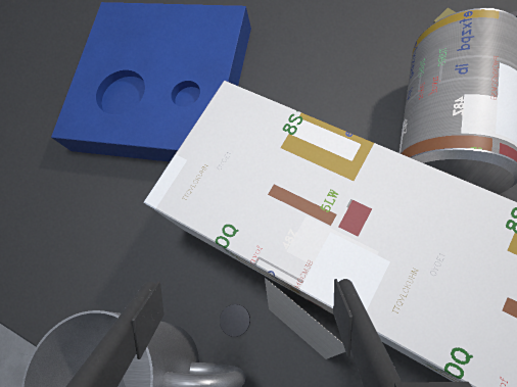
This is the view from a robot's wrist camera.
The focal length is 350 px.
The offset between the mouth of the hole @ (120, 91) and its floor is 0.009 metres.
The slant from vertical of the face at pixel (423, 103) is 36 deg.
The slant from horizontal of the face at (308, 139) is 0 deg.
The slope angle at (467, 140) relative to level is 10 deg.
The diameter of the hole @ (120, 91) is 0.045 metres.
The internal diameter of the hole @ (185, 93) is 0.026 metres.
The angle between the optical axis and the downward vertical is 23 deg.
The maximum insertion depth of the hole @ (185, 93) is 0.009 metres.
